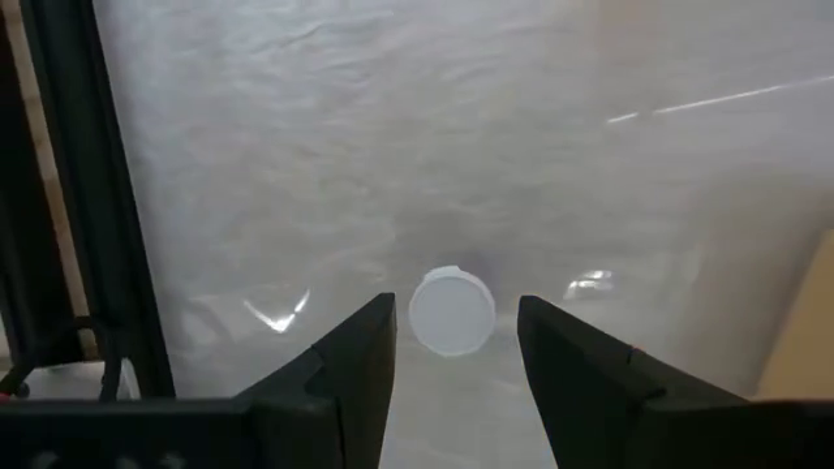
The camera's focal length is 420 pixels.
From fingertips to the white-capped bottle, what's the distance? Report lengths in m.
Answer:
About 0.028 metres
